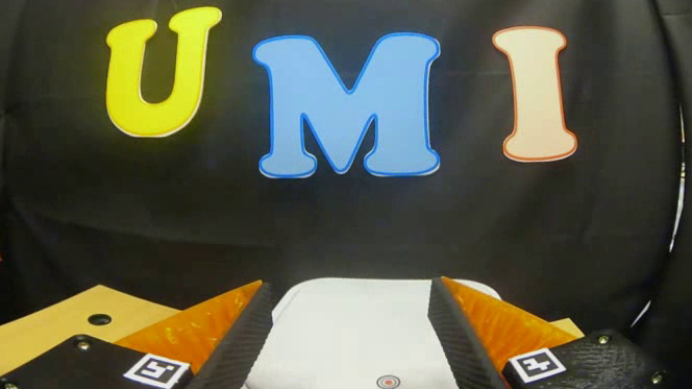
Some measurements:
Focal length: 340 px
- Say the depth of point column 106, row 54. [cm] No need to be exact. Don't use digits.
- Fifty-four centimetres
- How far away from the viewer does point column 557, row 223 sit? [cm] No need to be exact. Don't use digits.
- Fifty-seven centimetres
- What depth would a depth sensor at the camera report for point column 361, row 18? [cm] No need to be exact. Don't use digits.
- Fifty-two centimetres
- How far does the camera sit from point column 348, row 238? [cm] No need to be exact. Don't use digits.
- Sixty-one centimetres
